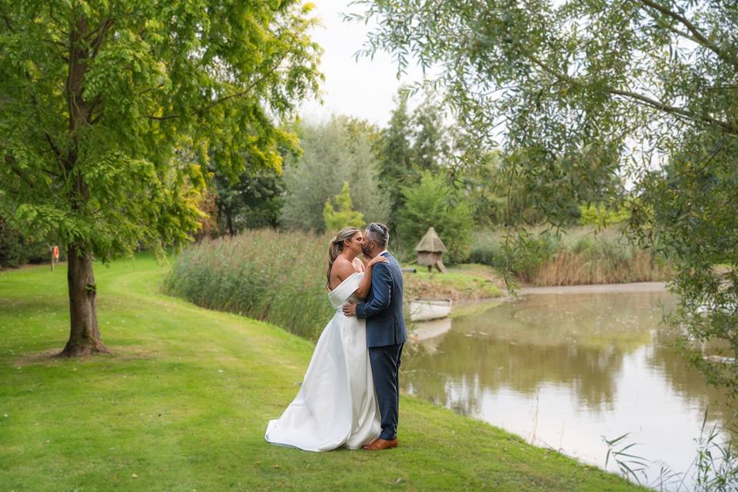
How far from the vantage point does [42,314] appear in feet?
51.5

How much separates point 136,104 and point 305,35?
331cm

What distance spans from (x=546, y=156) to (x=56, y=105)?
8.15 metres

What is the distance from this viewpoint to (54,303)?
17.5 meters

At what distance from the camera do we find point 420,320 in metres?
22.7

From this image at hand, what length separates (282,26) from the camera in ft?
39.5

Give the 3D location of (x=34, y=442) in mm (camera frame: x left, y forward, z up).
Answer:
(3166, 7148, -1862)

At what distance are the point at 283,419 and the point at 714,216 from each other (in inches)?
171

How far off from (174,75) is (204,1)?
50.6 inches

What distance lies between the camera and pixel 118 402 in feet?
28.9

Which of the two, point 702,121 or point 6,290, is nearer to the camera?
point 702,121

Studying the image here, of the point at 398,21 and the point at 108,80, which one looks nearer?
the point at 398,21

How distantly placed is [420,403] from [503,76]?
6088mm

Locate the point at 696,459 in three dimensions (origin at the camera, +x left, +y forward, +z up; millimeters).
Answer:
(-3632, 8375, -2369)

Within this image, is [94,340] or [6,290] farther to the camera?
[6,290]

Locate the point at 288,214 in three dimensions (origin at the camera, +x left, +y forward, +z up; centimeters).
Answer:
(425, 3988, 169)

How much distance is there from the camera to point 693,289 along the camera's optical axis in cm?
741

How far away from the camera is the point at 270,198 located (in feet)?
144

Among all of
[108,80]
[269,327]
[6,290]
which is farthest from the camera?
[6,290]

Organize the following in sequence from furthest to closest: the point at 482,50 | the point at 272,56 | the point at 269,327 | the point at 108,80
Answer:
the point at 269,327 → the point at 272,56 → the point at 108,80 → the point at 482,50

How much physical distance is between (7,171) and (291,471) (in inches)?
228

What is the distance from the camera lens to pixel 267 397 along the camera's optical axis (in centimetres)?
959

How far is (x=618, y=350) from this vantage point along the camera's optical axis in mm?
18188
